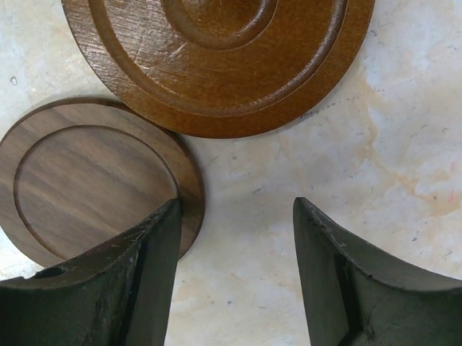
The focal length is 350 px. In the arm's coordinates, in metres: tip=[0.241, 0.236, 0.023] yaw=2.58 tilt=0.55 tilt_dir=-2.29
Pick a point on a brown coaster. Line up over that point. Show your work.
Brown coaster: at (90, 167)
Going straight down, the gripper lands at: (235, 194)
Error right in the picture ~ -0.061 m
Error up in the picture ~ 0.017 m
Picture right, in the arm's axes = (cos(yaw), sin(yaw)) = (cos(2.58), sin(2.58)) = (-0.846, 0.533)
Picture up, in the arm's axes = (-sin(yaw), cos(yaw)) = (-0.533, -0.846)
Move = error right * picture right + error up * picture up = -0.061 * (-0.846, 0.533) + 0.017 * (-0.533, -0.846) = (0.043, -0.047) m
Goal = tip + move = (0.241, 0.236) + (0.043, -0.047) = (0.284, 0.189) m
Distance to move = sqrt(0.043**2 + (-0.047)**2) = 0.064 m
Lined up already (within 0.02 m)? 0.064 >= 0.02, so no
